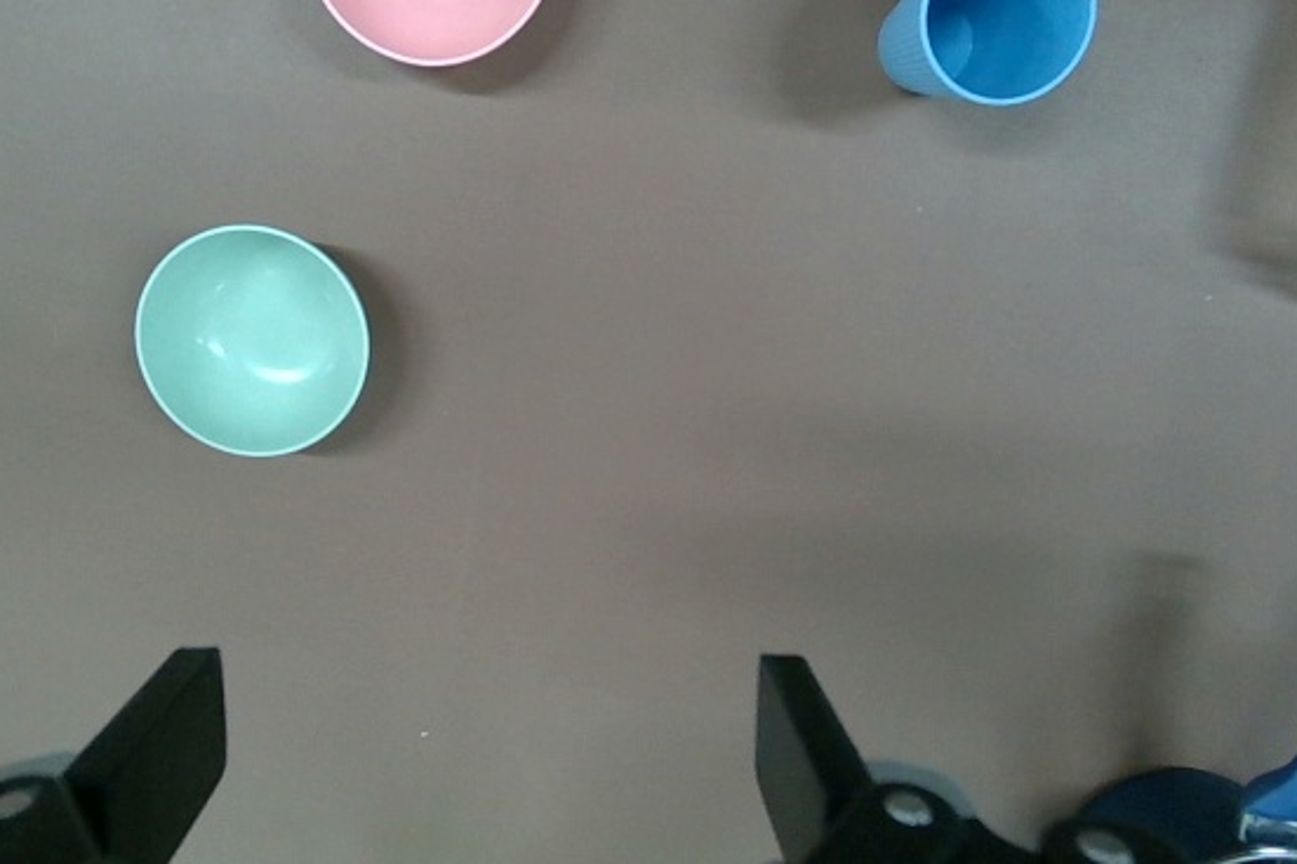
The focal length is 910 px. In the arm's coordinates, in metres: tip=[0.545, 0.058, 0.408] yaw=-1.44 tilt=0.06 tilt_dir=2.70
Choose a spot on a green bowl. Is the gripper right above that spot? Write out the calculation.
Green bowl: at (253, 337)
Where the gripper would land: (556, 330)
Offset right in the image ~ -0.190 m
Offset up in the image ~ -0.002 m
Image right, in the arm's axes = (cos(yaw), sin(yaw)) = (cos(-1.44), sin(-1.44)) = (0.130, -0.991)
Image up, in the arm's axes = (-sin(yaw), cos(yaw)) = (0.991, 0.130)
Move = offset right * image right + offset up * image up = -0.190 * (0.130, -0.991) + (-0.002) * (0.991, 0.130) = (-0.027, 0.188) m
New position = tip + move = (0.545, 0.058) + (-0.027, 0.188) = (0.518, 0.246) m
Distance to move = sqrt((-0.027)**2 + 0.188**2) = 0.190 m
Lined up (within 0.02 m)? 0.190 >= 0.02, so no
